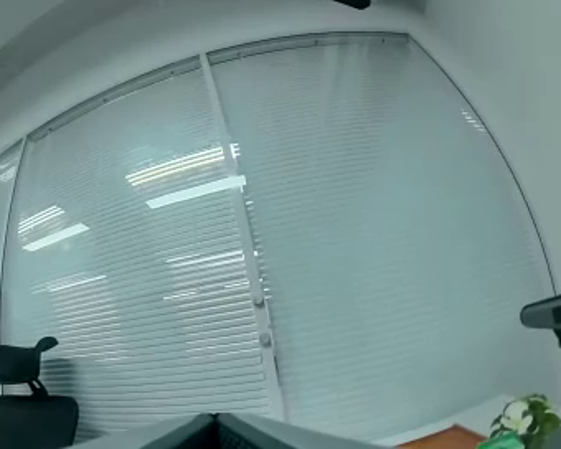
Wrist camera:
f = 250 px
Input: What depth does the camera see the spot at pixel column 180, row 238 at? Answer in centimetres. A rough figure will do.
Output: 72cm
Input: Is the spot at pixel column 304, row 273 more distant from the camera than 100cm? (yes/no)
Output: no
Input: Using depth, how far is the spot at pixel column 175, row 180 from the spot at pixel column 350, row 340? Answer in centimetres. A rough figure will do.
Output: 73cm
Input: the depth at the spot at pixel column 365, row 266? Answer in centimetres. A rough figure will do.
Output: 72cm
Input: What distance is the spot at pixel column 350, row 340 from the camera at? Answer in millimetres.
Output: 636mm
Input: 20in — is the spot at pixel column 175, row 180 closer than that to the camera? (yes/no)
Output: no
